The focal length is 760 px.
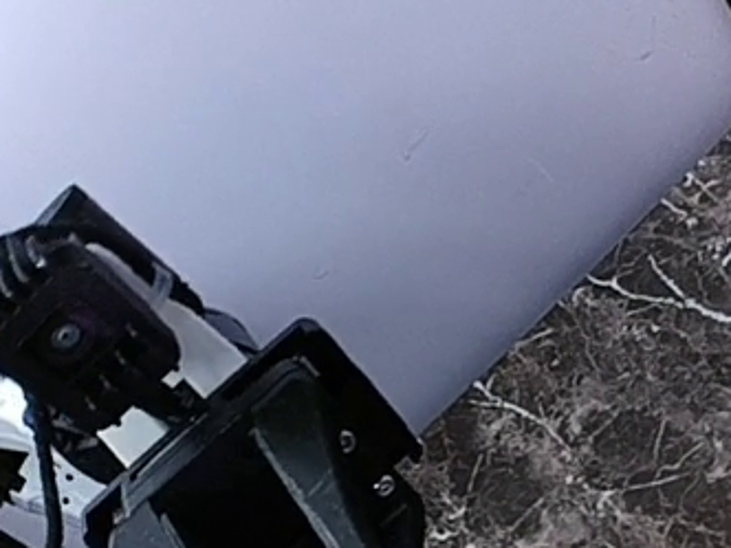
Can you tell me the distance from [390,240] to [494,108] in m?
0.17

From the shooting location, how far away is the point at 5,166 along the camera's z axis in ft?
2.01

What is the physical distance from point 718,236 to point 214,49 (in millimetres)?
498

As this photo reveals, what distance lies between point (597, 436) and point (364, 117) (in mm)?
357

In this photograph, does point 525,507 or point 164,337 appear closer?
point 164,337

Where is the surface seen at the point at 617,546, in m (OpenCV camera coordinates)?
(0.191, 0.204, 0.523)

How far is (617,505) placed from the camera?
55.1 cm

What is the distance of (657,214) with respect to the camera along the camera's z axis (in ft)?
2.46

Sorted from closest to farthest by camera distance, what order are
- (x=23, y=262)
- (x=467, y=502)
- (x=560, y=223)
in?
(x=23, y=262)
(x=467, y=502)
(x=560, y=223)

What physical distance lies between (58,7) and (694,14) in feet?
2.15

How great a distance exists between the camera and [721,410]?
543mm

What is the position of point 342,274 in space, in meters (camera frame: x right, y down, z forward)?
(-0.022, 0.000, 0.737)

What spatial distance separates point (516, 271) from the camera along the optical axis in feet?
2.60

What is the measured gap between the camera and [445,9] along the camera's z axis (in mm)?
688

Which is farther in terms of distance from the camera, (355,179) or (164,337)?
(355,179)

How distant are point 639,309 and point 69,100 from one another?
1.807ft

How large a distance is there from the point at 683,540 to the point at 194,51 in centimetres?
56.1

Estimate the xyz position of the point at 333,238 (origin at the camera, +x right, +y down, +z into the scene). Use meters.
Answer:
(-0.031, -0.034, 0.724)

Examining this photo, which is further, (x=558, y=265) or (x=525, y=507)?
(x=558, y=265)

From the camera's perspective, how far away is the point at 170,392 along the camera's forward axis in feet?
0.70

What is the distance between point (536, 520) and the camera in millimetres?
593

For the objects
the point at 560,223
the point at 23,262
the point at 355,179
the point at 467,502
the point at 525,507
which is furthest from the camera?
the point at 560,223

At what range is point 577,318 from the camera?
2.390ft
